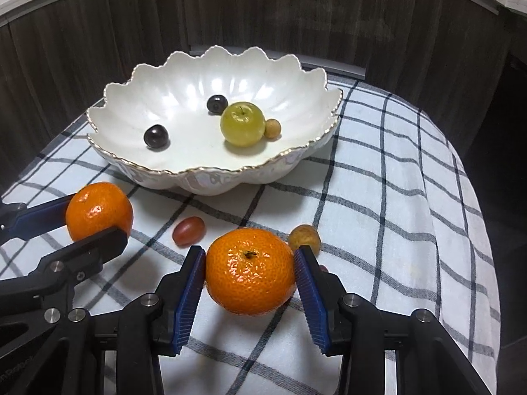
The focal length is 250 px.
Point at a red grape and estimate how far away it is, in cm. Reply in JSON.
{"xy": [188, 229], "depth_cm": 19.9}
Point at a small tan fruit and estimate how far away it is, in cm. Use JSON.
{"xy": [272, 128], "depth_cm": 28.1}
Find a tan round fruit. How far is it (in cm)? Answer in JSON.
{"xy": [304, 236], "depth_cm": 18.1}
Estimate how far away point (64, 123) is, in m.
0.764
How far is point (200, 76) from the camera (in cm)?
36.5
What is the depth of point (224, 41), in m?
0.733
